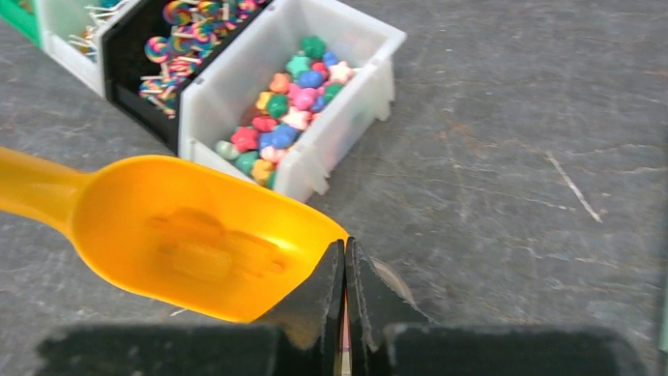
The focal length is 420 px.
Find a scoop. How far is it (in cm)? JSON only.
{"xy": [202, 242], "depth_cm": 19.0}
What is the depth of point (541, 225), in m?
0.325
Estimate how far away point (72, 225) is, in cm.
15.8
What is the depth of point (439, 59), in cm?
40.2
